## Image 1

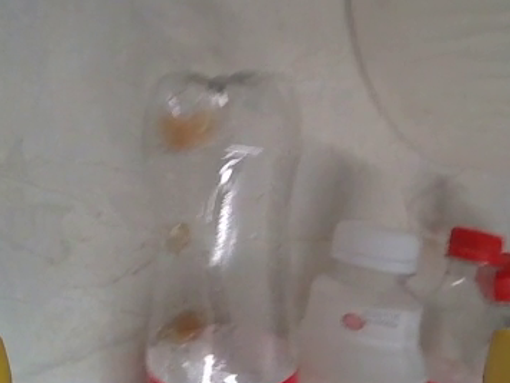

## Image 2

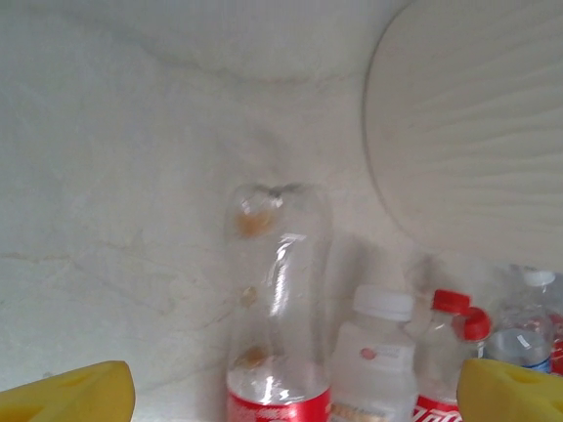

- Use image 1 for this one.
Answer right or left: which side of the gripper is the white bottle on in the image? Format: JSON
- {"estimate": "right"}
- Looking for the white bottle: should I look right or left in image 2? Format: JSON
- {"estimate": "right"}
